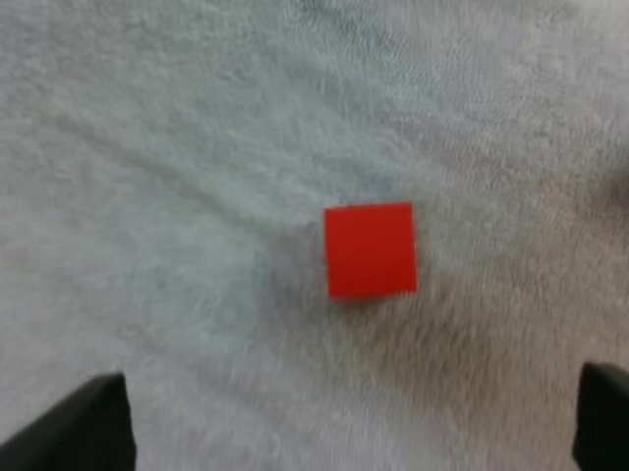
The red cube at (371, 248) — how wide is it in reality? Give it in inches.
1.6 in.
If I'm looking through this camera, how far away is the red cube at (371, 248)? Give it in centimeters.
26.7 cm.
